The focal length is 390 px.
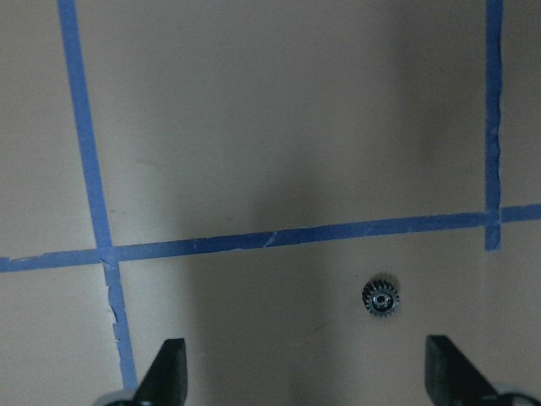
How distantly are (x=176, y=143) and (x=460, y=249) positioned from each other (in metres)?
0.189

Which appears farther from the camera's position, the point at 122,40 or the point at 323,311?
the point at 323,311

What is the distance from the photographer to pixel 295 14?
0.737ft

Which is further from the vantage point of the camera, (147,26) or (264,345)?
(264,345)

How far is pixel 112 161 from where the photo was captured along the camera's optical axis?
239 mm

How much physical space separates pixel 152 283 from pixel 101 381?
0.080 metres

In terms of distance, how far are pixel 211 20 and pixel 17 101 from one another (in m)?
0.126

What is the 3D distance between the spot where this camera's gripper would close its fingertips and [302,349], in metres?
0.108

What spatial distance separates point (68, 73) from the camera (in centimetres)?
23.0

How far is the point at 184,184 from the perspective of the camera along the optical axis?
0.242 metres

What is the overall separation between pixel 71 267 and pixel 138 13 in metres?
0.161

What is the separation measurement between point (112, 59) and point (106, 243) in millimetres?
111

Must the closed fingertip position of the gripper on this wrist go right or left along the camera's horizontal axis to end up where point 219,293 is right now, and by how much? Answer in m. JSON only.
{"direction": "left", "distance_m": 0.047}

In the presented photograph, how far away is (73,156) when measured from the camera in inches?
9.40

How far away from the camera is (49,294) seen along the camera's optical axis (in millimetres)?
254

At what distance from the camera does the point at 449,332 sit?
25.8 centimetres

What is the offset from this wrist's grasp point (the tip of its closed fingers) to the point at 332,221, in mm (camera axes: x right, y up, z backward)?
(25, 47, -85)

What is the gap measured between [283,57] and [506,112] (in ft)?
0.450

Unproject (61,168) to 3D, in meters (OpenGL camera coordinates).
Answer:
(-0.130, 0.022, -0.240)

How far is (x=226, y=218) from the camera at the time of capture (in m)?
0.245

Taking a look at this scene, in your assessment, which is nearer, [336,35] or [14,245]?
[336,35]

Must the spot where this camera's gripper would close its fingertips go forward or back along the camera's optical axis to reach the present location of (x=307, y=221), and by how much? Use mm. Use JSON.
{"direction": "forward", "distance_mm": 85}

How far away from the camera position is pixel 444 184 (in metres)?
0.241

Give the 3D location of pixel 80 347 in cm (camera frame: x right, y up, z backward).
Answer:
(-12.8, -9.5, -26.0)

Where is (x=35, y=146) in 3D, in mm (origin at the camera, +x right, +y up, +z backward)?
(-144, 35, -238)
